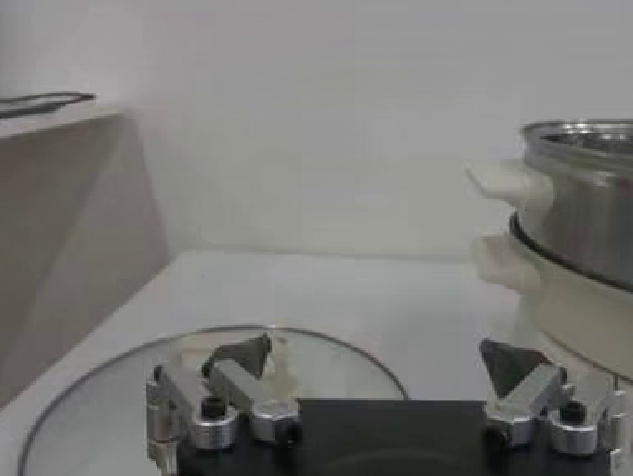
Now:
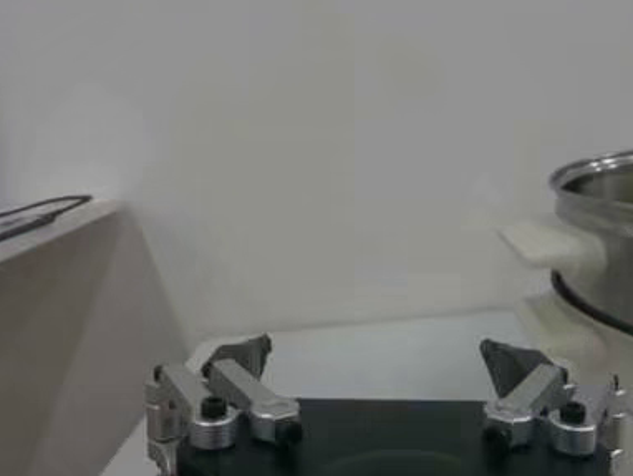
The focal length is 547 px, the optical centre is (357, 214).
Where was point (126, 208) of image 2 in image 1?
[128, 112]
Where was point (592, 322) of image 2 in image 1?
[540, 258]
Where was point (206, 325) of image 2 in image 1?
[192, 237]
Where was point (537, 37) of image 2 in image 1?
[551, 0]
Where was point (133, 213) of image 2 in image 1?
[134, 118]
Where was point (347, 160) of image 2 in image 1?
[347, 96]
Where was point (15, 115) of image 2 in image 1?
[30, 5]
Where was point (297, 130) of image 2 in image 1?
[303, 59]
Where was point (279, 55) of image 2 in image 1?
out of view
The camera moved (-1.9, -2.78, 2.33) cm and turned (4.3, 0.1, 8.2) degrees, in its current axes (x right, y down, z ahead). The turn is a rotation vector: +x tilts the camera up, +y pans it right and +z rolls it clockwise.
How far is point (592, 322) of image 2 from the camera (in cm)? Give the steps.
Match in image 1: (540, 258)
Lens distortion: small
With the camera's turn undone = (540, 258) rotated by (-4.3, -0.1, -8.2) degrees = (548, 273)
Parallax in y = 273 - 322 = -49 px
Pixels from centre = 273 - 214 = 59 px
Depth = (focal length * move down - pixels from centre * move ahead) / parallax = (547 * (-2.78) - 59 * 2.33) / (-49) = (-1520.66 - 137.47) / (-49) = -1658.13 / (-49) = 33.8 cm
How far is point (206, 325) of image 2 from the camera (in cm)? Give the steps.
Match in image 1: (192, 237)
Lens distortion: small
With the camera's turn undone = (192, 237) rotated by (-4.3, -0.1, -8.2) degrees = (198, 302)
Parallax in y = 302 - 325 = -23 px
Pixels from centre = 302 - 214 = 88 px
Depth = (focal length * move down - pixels from centre * move ahead) / parallax = (547 * (-2.78) - 88 * 2.33) / (-23) = (-1520.66 - 205.04) / (-23) = -1725.7 / (-23) = 75.0 cm
